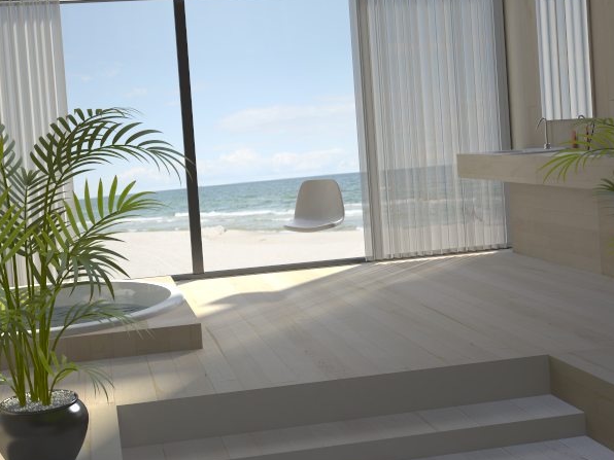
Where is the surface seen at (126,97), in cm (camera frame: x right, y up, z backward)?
(-331, 243, -1640)

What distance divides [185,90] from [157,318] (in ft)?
7.76

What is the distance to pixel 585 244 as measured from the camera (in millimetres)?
5984

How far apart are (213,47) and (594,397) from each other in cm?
1386

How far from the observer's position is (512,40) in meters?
6.93

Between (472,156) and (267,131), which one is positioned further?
(267,131)

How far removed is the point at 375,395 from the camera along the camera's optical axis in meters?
3.84

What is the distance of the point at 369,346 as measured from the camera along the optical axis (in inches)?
171

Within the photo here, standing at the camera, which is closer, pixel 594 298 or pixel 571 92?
pixel 594 298

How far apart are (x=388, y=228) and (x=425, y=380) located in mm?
3007

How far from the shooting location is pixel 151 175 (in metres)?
16.6

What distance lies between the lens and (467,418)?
12.4ft

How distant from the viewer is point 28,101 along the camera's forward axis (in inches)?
241

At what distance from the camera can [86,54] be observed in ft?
52.9

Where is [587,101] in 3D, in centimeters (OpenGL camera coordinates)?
(181, 84, -598)

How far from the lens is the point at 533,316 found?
4.78 metres

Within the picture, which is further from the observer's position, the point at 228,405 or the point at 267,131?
the point at 267,131

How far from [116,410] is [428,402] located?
129cm

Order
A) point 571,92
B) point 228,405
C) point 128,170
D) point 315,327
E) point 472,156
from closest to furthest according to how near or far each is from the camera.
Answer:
point 228,405 → point 315,327 → point 571,92 → point 472,156 → point 128,170

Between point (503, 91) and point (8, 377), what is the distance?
172 inches

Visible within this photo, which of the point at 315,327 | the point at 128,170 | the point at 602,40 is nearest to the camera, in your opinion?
the point at 315,327

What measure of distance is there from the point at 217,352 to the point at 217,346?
128 millimetres

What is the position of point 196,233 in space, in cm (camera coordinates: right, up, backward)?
(-81, -2, -661)
